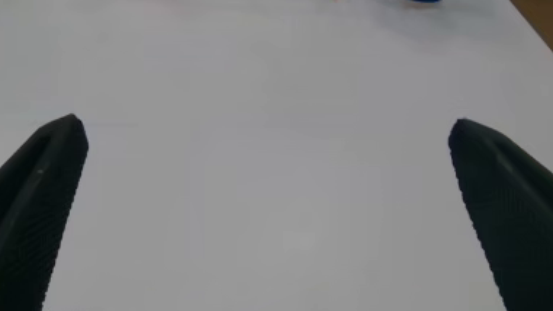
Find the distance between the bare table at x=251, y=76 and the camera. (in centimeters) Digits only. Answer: 38.1
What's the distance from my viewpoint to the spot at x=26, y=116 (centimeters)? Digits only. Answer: 31.5
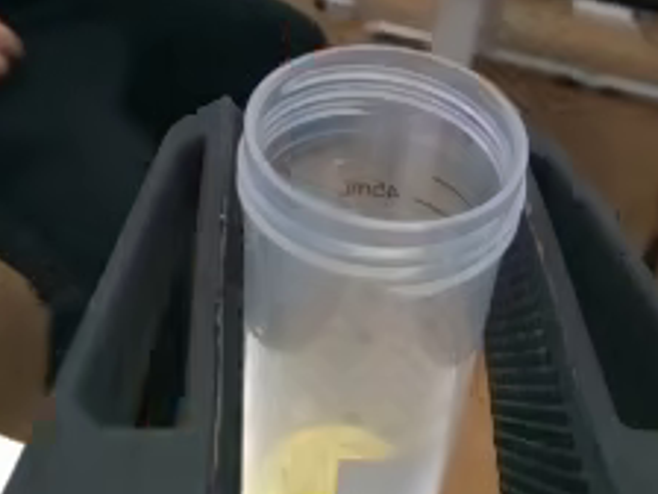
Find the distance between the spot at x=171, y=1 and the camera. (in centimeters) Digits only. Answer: 112.7
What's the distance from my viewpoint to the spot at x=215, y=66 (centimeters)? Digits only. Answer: 114.2
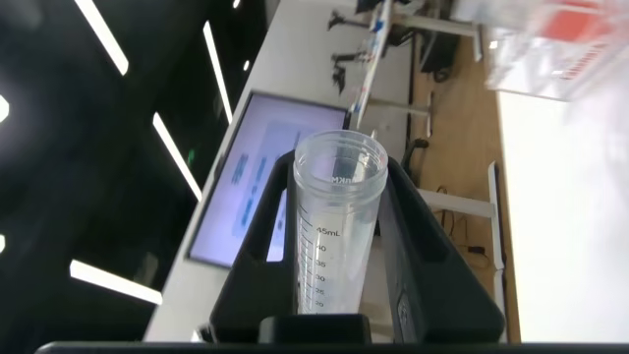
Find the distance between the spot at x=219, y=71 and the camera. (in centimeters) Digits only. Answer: 533.6
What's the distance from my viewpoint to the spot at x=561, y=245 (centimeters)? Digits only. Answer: 25.7
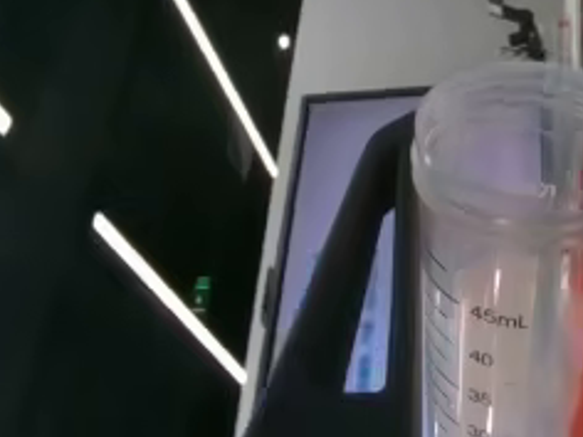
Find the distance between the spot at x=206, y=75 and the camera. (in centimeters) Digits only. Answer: 584.3
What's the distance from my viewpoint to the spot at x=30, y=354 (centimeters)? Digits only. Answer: 467.9
